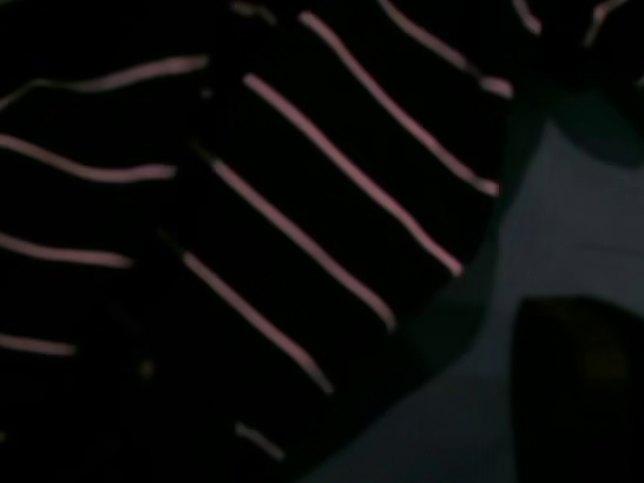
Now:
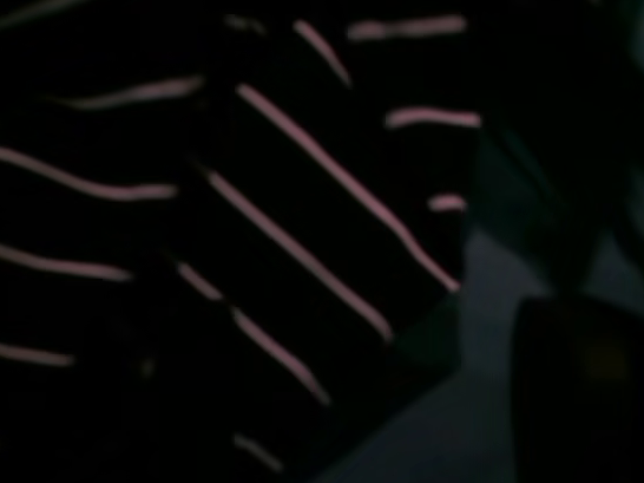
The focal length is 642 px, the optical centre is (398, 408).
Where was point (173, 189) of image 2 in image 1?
[171, 169]
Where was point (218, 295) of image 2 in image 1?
[222, 284]
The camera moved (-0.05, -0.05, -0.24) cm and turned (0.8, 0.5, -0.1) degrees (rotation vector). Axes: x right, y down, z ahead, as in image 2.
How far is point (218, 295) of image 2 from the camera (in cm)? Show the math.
Same point in image 1: (222, 284)
Lens distortion: small
Without the rotation = (222, 284) rotated by (-0.8, -0.5, 0.1) degrees = (217, 293)
Parallax in y = 293 - 295 = -2 px, too small to triangulate
Depth by eye ~ 20.4 cm
